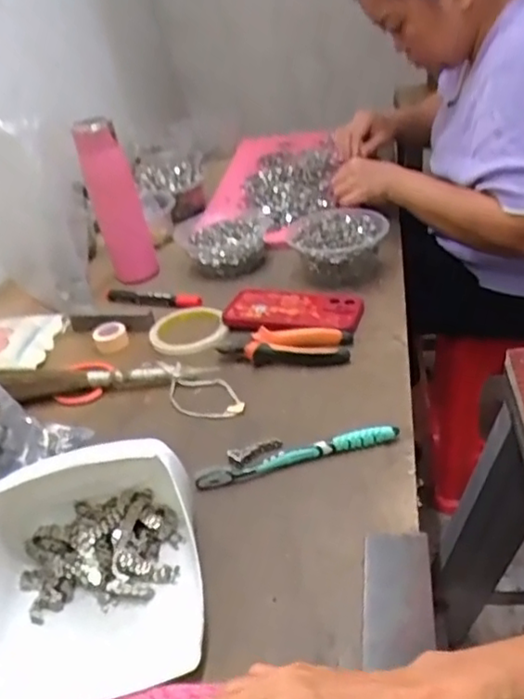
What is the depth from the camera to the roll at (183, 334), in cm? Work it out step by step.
Opposite edges: (148, 339), (227, 327)
Actual size across the line of sight: about 10.0 cm
Size in the image = sqrt((227 - 148)^2 + (339 - 327)^2) = 80 px
Focal length: about 650 px
Depth = focal length * actual size / size in the image = 650 * 10.0 / 80 = 81.2 cm
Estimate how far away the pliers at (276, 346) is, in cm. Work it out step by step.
Opposite edges: (218, 346), (350, 346)
Actual size across the line of sight: about 15.1 cm
Size in the image = 350 - 218 = 132 px
Depth = focal length * actual size / size in the image = 650 * 15.1 / 132 = 74.4 cm
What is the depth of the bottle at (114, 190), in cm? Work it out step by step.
Opposite edges: (90, 118), (140, 283)
Actual size across the line of sight: about 23.7 cm
Size in the image = sqrt((140 - 90)^2 + (283 - 118)^2) = 172 px
Depth = focal length * actual size / size in the image = 650 * 23.7 / 172 = 89.6 cm
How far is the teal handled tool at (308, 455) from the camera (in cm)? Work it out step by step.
Opposite edges: (195, 482), (399, 429)
Actual size across the line of sight: about 19.2 cm
Size in the image = sqrt((399 - 195)^2 + (482 - 429)^2) = 211 px
Depth = focal length * actual size / size in the image = 650 * 19.2 / 211 = 59.1 cm
